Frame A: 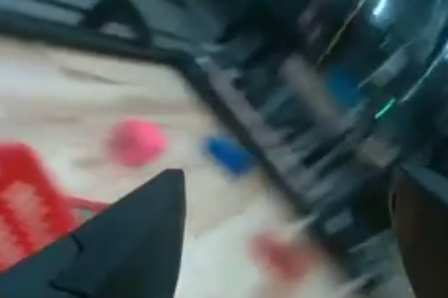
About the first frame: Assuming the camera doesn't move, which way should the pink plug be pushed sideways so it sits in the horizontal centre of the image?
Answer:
Right.
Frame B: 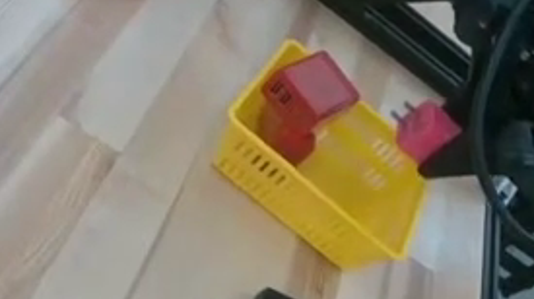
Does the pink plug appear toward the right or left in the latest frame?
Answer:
Right.
